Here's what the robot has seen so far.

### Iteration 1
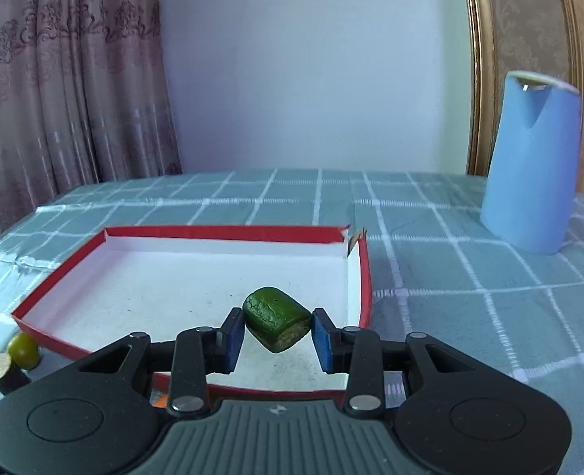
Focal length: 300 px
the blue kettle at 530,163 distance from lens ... 28.7 centimeters

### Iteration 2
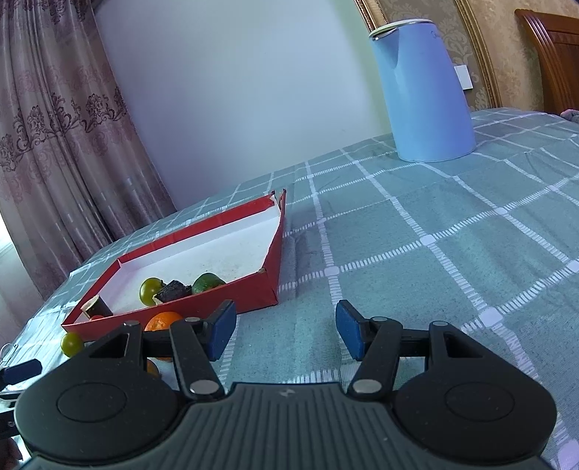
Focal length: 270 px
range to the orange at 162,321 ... 20.9 centimeters
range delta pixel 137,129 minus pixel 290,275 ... 100.1 centimeters
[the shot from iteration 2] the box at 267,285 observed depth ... 22.2 centimeters
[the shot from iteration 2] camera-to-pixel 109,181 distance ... 107.8 centimeters

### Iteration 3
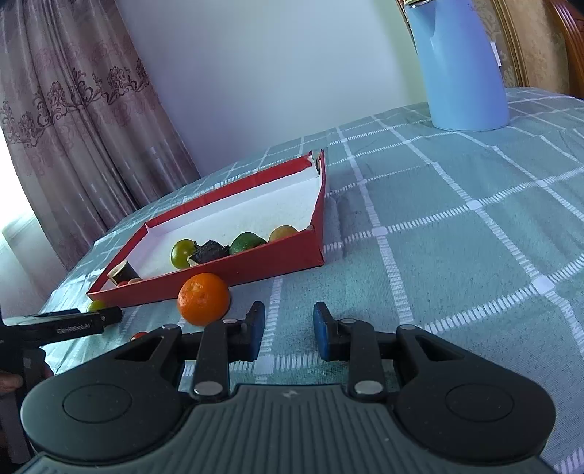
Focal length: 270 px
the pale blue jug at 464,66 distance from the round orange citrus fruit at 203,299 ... 44.7 centimeters
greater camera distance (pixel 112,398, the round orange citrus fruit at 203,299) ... The round orange citrus fruit at 203,299
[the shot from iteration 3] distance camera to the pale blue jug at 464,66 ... 27.4 centimeters

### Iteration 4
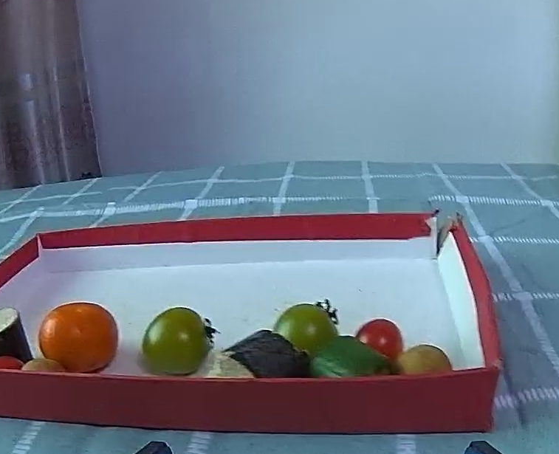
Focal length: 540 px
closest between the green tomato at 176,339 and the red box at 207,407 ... The red box
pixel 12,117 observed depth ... 122.5 centimeters
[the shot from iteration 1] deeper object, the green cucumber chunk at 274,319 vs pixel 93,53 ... Pixel 93,53
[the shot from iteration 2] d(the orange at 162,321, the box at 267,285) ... 9.6 centimeters
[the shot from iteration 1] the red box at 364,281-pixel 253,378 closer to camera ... Pixel 253,378
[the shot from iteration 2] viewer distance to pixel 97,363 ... 5.5 centimeters
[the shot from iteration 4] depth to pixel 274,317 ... 33.1 centimeters
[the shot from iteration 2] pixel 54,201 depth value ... 80.8 centimeters
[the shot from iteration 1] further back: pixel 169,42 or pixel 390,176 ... Pixel 169,42
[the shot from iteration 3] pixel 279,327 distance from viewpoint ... 17.9 centimeters
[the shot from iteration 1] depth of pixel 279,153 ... 115.0 centimeters
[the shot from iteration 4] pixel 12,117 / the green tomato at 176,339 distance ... 117.6 centimeters
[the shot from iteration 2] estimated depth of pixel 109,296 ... 37.7 centimeters
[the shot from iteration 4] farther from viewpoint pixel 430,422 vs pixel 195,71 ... Pixel 195,71
